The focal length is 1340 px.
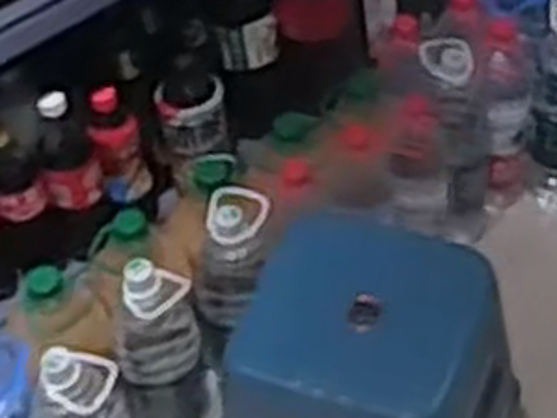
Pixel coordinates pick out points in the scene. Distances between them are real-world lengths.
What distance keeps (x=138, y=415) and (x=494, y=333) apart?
43.0cm

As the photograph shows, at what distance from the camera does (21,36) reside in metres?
1.533

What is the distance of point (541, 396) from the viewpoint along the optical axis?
1840 millimetres

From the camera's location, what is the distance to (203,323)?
1.577 m

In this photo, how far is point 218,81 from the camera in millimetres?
1700

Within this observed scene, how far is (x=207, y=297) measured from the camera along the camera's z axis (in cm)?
155.5

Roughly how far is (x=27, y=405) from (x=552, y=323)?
76.1cm

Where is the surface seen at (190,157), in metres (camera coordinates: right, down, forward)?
(-0.112, -0.066, 1.732)

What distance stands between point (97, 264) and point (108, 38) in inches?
10.56

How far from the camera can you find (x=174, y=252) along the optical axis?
1.615 meters

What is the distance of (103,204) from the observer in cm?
166.6

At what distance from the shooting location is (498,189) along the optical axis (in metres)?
1.993

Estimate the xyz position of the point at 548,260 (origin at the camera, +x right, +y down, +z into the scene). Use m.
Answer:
(0.392, 0.075, 1.936)

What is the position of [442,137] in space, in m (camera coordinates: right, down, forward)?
(0.212, -0.093, 1.727)

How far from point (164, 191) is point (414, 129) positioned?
33.0 centimetres

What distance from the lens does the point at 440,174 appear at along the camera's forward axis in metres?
1.763
